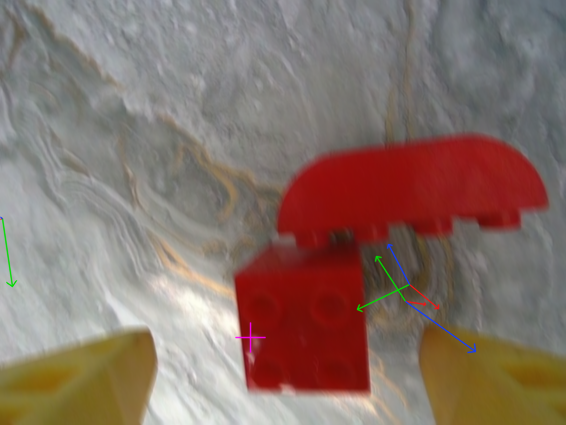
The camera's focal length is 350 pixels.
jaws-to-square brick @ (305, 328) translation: right by 0 cm, up by 1 cm, back by 1 cm
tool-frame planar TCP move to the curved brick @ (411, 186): right by 3 cm, up by 4 cm
